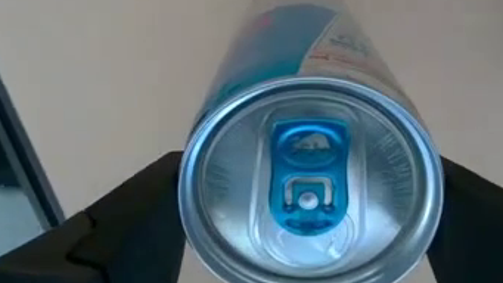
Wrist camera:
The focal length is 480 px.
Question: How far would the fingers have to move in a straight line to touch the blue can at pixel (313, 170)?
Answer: 21 millimetres away.

